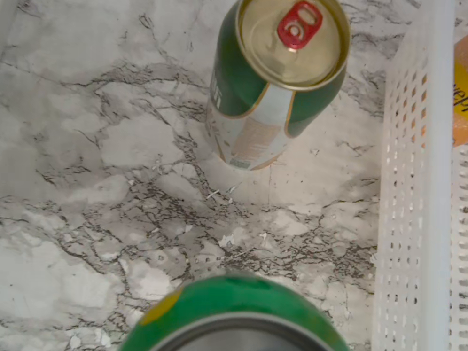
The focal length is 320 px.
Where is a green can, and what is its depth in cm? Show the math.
Position in the image: (283, 44)
Edges: (214, 61), (341, 83)
Size in the image = √((341 − 214)² + (83 − 61)²) = 129 px
Physical size ≈ 5.9 cm
Depth = focal length × physical size ÷ size in the image = 320 × 5.9 ÷ 129 = 14.6 cm
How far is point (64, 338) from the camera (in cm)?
20.9
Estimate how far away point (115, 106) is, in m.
0.238
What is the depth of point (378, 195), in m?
0.260
